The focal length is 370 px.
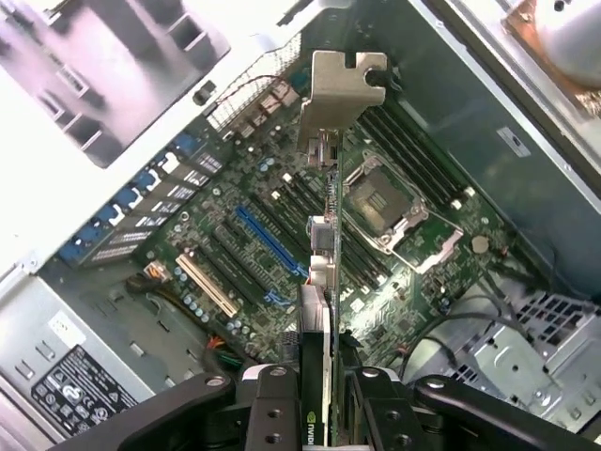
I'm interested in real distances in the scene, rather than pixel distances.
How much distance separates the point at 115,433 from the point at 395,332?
0.375m

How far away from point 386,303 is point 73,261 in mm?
307

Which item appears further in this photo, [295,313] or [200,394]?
[295,313]

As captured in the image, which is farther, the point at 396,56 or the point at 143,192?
the point at 396,56

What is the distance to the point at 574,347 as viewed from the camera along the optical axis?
33.8 cm

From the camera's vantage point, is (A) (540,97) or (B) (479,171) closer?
(B) (479,171)

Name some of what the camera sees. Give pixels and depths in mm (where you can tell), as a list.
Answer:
- gpu [324, 309]
- motherboard [282, 235]: 406 mm
- bare CPU socket [389, 202]: 407 mm

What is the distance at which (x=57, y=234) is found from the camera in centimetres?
25.3

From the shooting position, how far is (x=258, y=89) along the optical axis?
0.355 metres

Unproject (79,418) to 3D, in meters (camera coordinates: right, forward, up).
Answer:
(-0.157, 0.260, -0.134)

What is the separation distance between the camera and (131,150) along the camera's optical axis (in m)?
0.253

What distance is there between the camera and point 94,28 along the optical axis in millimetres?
411

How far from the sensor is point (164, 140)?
0.254 metres

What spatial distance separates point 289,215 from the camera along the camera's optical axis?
406 mm

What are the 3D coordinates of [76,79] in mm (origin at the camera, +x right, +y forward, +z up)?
(-238, 390, 160)

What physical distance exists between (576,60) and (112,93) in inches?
20.61

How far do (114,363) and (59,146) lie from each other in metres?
0.285

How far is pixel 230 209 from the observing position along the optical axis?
406 mm
